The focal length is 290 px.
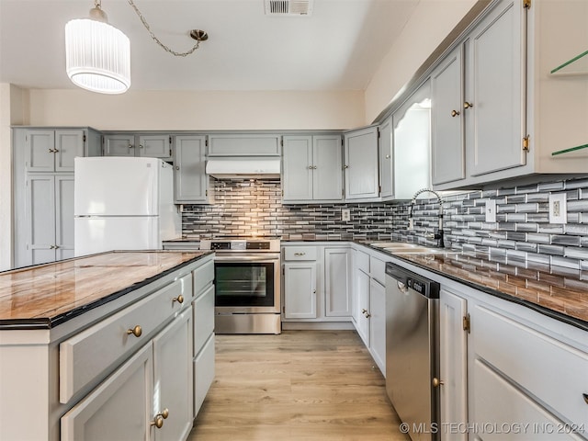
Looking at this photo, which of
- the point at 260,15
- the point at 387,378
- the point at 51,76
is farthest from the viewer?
the point at 51,76

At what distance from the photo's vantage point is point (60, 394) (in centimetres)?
60

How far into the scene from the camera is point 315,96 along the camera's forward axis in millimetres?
3338

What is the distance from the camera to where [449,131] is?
164 centimetres

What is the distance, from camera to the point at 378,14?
2094 mm

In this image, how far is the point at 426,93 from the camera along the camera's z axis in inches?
80.8

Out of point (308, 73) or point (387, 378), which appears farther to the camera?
point (308, 73)

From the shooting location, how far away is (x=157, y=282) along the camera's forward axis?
43.4 inches

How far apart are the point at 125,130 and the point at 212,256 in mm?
2353

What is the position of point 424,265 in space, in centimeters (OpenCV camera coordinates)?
(63, 22, 140)

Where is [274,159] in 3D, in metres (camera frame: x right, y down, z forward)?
(-0.22, -0.68, 3.22)

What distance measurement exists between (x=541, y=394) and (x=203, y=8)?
2.65 m

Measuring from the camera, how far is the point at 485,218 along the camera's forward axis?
175 cm

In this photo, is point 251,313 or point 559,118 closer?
point 559,118

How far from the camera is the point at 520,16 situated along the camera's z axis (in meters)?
1.11

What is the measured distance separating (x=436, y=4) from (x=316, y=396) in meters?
2.52

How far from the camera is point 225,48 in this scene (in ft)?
8.22

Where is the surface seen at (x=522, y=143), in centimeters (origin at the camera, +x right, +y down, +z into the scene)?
(89, -30, 113)

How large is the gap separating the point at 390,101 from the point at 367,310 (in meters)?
1.77

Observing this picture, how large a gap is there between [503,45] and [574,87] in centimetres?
32

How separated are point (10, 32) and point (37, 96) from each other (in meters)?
1.15

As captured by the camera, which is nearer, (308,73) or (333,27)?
(333,27)

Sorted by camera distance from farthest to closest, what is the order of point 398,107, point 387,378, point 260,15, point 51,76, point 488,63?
point 51,76 > point 398,107 > point 260,15 > point 387,378 > point 488,63
